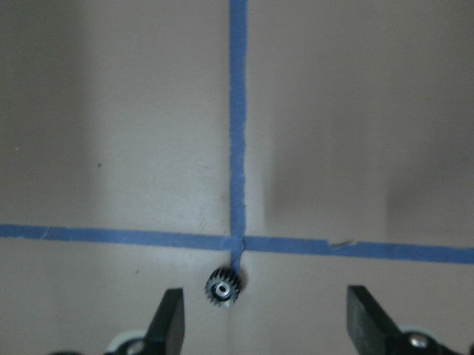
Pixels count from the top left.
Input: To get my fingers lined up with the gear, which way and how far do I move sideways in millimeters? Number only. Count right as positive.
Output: -22
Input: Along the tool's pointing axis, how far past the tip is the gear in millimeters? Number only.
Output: 55
